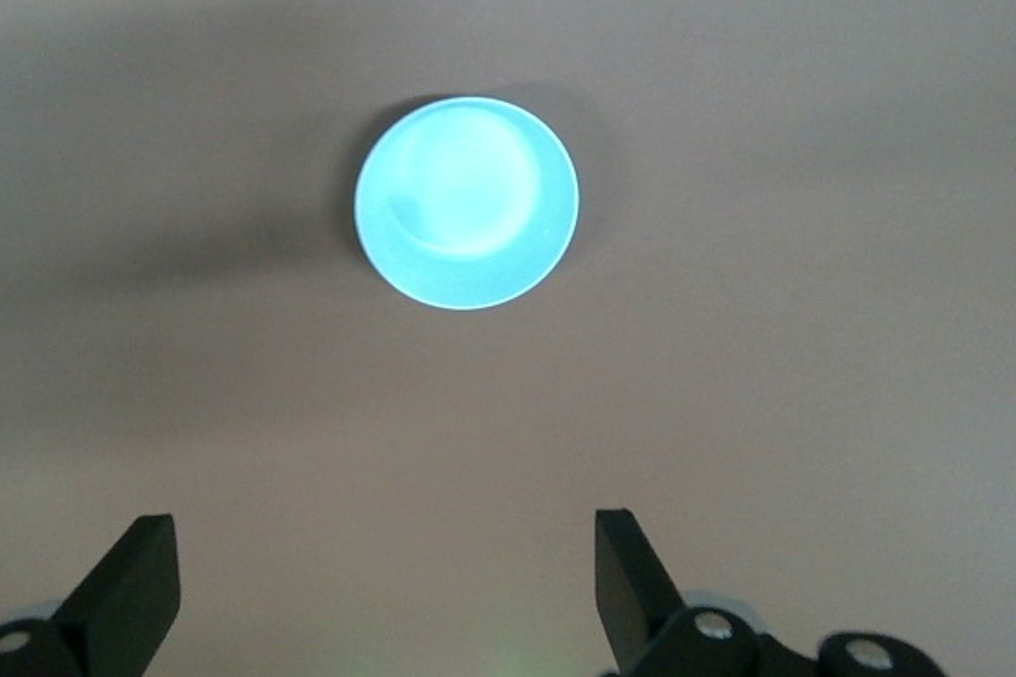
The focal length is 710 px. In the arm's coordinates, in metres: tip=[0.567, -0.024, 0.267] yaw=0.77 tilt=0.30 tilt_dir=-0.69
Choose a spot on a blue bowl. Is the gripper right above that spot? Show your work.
Blue bowl: pixel (468, 189)
Spot straight below the gripper: (393, 186)
Error right in the image ≈ 0.044 m
Error up in the image ≈ -0.004 m
Image right, in the arm's axes = (cos(yaw), sin(yaw)) = (cos(0.77), sin(0.77)) = (0.718, 0.696)
Image up, in the arm's axes = (-sin(yaw), cos(yaw)) = (-0.696, 0.718)
Move = error right × image right + error up × image up = 0.044 × (0.718, 0.696) + (-0.004) × (-0.696, 0.718) = (0.034, 0.028) m
Target = tip + move = (0.567, -0.024) + (0.034, 0.028) = (0.601, 0.004) m
Distance to move = √(0.034² + 0.028²) = 0.044 m
Lined up (within 0.02 m)? 0.044 ≥ 0.02, so no
